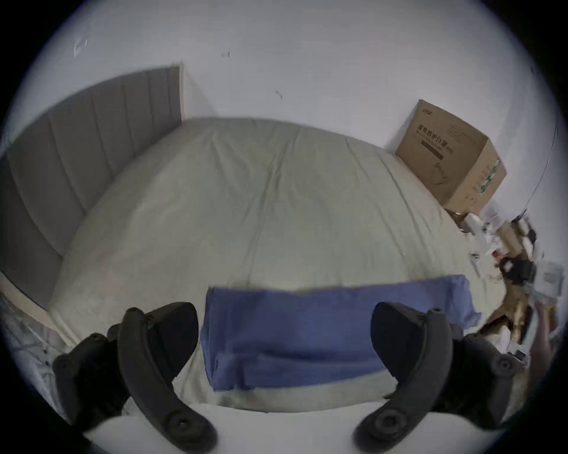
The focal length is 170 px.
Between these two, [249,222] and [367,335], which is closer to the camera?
[367,335]

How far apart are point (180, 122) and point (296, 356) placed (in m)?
1.157

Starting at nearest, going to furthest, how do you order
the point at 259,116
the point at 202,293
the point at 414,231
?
the point at 202,293, the point at 414,231, the point at 259,116

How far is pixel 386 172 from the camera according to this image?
68.2 cm

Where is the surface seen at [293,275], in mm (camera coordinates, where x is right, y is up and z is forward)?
(16, -85, 288)

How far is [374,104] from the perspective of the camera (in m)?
0.778

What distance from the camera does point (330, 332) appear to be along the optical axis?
225 mm

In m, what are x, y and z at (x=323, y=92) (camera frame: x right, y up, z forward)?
(0.226, 0.784, 0.754)

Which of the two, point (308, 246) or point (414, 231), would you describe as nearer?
point (308, 246)

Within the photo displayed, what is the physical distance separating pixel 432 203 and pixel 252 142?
890 mm

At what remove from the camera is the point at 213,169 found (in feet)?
1.482

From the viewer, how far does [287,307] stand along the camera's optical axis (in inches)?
9.67

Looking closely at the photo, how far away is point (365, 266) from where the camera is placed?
12.73 inches

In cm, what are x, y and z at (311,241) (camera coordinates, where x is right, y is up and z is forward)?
(5.6, -2.9, 34.3)

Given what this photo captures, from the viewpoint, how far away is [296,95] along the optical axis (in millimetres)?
769

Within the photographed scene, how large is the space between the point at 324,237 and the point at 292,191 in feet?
0.512

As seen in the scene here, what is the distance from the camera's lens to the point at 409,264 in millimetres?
344

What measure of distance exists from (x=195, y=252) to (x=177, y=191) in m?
0.200

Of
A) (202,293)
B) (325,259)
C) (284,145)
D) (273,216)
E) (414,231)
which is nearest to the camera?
(202,293)

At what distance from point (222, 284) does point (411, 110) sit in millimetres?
1439

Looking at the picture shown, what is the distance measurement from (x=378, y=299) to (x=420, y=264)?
208 mm

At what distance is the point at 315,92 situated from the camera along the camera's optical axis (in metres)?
0.757

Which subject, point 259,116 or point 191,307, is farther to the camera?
point 259,116
